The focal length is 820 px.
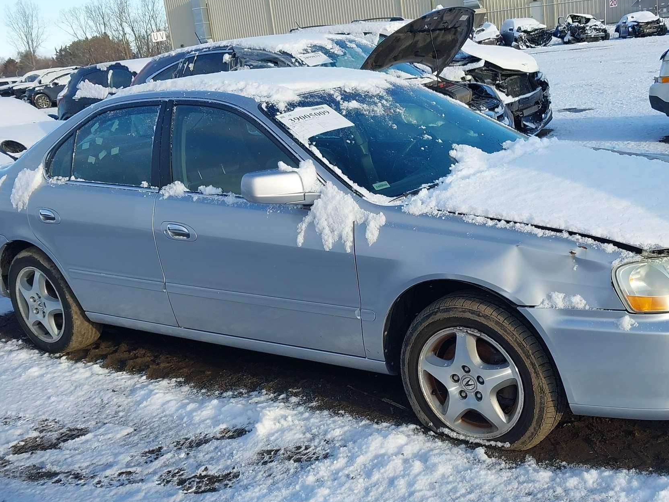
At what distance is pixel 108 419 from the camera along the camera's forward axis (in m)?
4.26

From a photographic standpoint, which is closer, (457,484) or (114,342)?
(457,484)

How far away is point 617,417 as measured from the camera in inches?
124

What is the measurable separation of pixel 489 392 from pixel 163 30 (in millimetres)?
73592

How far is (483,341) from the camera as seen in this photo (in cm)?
335

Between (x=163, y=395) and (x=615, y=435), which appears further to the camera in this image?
(x=163, y=395)

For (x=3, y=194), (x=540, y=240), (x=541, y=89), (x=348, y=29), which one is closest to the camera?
(x=540, y=240)

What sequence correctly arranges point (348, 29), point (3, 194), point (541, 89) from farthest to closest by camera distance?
1. point (348, 29)
2. point (541, 89)
3. point (3, 194)

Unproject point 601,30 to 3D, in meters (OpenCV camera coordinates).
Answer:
(10.64, -8.80, 32.16)

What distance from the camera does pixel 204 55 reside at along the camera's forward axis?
10206 mm

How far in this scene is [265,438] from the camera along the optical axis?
3.79 metres

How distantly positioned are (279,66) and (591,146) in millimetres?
5235

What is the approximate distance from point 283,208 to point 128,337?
2.07 m

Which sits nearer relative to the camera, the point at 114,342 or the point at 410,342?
the point at 410,342

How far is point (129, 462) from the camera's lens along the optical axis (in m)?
3.76

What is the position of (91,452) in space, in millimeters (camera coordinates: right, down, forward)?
(-1134, 946, 3915)

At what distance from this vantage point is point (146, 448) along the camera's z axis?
12.7ft

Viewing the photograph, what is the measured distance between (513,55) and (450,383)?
8.22m

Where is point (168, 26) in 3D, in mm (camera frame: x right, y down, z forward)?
(-12434, -16858, 63671)

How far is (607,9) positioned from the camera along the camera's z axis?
4351cm

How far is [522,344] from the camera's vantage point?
10.5ft

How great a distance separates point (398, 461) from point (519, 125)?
24.7 ft

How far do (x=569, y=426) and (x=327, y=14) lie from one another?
53.1 meters
